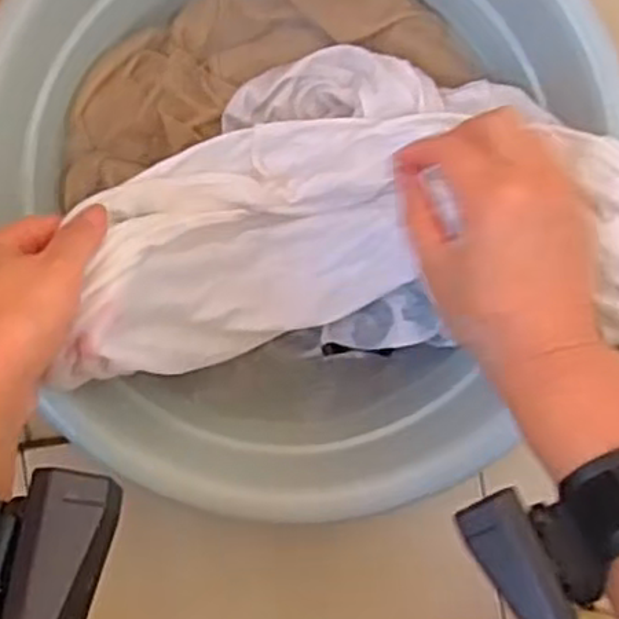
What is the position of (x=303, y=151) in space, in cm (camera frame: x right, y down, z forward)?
(-0.4, -9.3, 53.1)

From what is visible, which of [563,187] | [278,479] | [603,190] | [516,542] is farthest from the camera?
[278,479]

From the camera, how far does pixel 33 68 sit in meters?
0.502

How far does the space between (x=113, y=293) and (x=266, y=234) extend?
121mm

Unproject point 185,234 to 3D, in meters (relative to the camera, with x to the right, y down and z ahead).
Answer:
(-0.069, -0.042, 0.497)

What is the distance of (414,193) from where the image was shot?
442 millimetres

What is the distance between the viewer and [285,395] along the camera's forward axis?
1.900 ft

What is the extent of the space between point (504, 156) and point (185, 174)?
0.590 ft

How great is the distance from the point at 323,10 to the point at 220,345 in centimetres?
22.9

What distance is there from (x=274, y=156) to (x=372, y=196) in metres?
0.063

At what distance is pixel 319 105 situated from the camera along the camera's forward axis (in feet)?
1.850

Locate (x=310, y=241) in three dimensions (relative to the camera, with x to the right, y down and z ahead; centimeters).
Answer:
(0.0, -4.1, 53.7)

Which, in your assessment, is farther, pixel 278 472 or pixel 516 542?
pixel 278 472

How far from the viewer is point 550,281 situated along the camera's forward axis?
1.277ft

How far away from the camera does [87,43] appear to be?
1.839 feet

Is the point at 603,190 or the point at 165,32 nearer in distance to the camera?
the point at 603,190

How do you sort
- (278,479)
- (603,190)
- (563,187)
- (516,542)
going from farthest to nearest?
(278,479) → (603,190) → (563,187) → (516,542)

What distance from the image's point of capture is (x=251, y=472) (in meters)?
0.550

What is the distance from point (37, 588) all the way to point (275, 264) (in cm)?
26.0

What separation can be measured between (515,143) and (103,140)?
0.268 meters

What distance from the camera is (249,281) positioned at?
1.753ft

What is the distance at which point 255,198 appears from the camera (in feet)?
1.707
